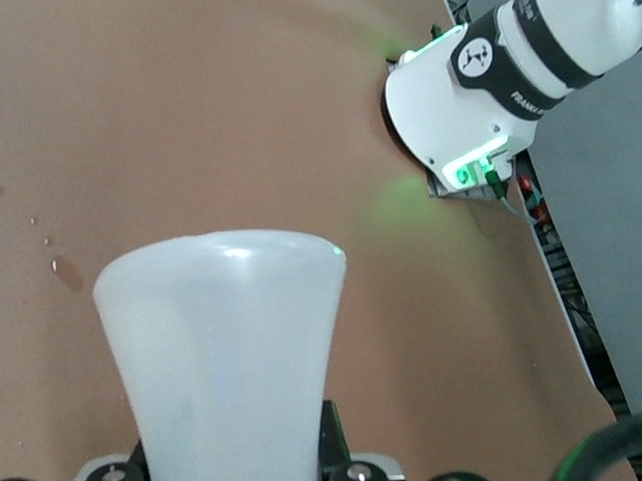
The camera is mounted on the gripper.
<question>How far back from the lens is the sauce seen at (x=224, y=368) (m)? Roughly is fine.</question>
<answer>0.12 m from the camera.</answer>
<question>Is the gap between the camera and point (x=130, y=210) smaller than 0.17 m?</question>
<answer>No.</answer>
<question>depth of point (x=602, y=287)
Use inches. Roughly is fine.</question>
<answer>Somewhere near 49 in.</answer>
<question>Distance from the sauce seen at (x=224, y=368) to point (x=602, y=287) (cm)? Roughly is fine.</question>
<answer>I'd say 130 cm.</answer>
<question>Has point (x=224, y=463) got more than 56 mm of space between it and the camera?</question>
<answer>Yes.</answer>
